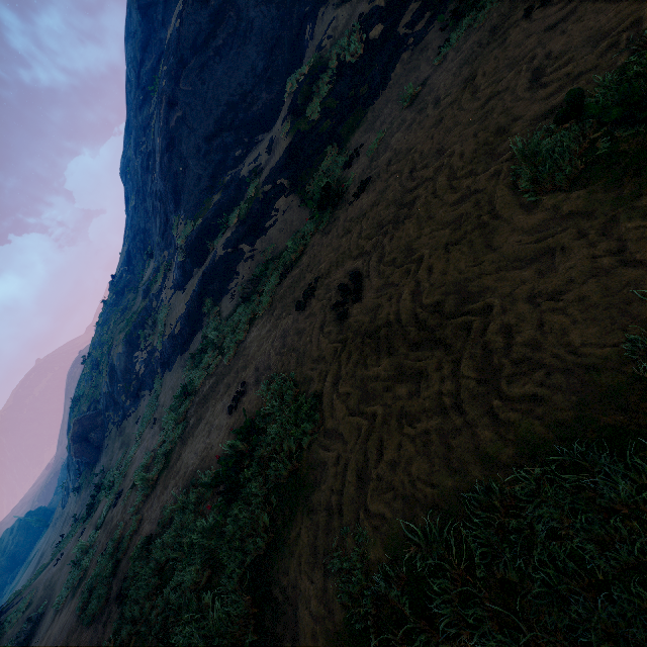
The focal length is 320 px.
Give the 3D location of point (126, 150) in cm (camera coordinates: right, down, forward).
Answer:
(-2321, -2047, 3819)

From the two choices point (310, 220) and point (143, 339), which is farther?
point (143, 339)

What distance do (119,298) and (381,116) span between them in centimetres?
3248

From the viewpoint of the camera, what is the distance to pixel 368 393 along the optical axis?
11.1ft

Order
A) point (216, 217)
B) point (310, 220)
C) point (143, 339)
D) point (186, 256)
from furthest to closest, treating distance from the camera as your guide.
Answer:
point (143, 339)
point (186, 256)
point (216, 217)
point (310, 220)

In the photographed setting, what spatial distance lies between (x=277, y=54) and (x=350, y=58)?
826cm

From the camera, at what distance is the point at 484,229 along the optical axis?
10.6 feet

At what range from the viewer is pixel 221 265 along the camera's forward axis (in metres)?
14.0

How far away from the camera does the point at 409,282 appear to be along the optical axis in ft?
12.5

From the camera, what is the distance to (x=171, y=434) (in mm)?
9773

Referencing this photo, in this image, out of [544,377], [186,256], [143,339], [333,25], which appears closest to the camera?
[544,377]

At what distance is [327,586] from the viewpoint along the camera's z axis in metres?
2.53

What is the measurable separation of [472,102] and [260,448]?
20.0 feet

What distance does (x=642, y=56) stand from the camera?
2.55 metres

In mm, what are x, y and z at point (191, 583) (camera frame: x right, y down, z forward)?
(-1660, 3275, 4070)

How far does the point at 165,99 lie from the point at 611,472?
25.1 metres

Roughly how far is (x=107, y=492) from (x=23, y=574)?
38776 mm

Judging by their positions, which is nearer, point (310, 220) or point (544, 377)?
point (544, 377)

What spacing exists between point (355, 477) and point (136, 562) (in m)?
5.52

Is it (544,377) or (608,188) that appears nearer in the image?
(544,377)

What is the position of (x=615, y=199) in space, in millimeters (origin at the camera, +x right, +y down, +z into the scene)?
(2036, -864, 2258)

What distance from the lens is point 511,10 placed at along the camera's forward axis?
5.68 m

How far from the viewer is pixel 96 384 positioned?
29453mm
